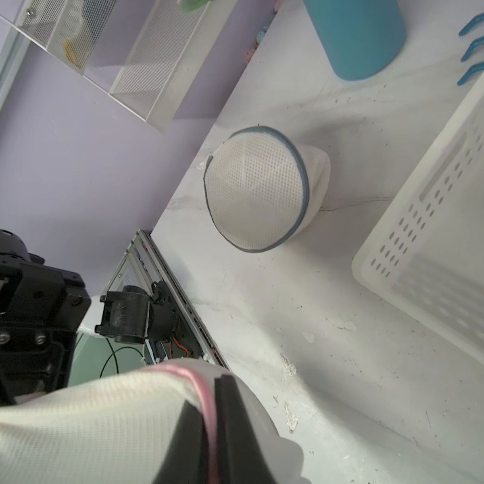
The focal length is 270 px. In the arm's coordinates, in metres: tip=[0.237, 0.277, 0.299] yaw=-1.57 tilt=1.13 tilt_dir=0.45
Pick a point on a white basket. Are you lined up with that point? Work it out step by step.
White basket: at (480, 253)
Going straight down, the gripper lands at: (212, 391)
Error right in the image ~ 0.103 m
Error up in the image ~ 0.116 m
Image right, in the arm's axes = (cos(yaw), sin(yaw)) = (cos(-1.57), sin(-1.57)) = (0.001, -1.000)
Image up, in the arm's axes = (-sin(yaw), cos(yaw)) = (1.000, 0.001)
Move = error right * image right + error up * image up = 0.103 * (0.001, -1.000) + 0.116 * (1.000, 0.001) = (0.116, -0.103) m
New position = tip + move = (0.237, 0.277) + (0.116, -0.103) = (0.353, 0.174) m
Distance to move = sqrt(0.116**2 + (-0.103)**2) = 0.155 m
Lined up (within 0.02 m)? 0.155 >= 0.02, so no
